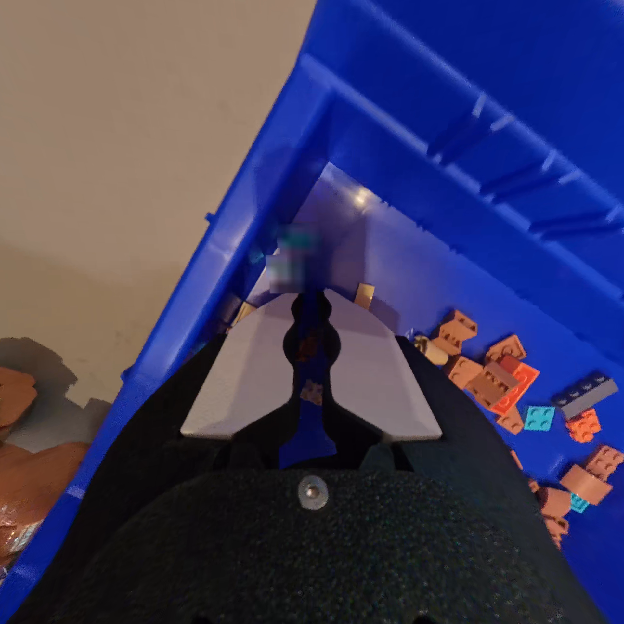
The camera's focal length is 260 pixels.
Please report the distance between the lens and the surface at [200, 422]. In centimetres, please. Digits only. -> 6.5
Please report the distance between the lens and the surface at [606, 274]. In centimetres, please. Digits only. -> 9.4
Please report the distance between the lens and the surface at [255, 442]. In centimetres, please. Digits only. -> 6.7
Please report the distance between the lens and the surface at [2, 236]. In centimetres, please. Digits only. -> 14.4
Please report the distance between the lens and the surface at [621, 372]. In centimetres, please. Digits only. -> 15.8
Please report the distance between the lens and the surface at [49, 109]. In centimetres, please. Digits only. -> 13.2
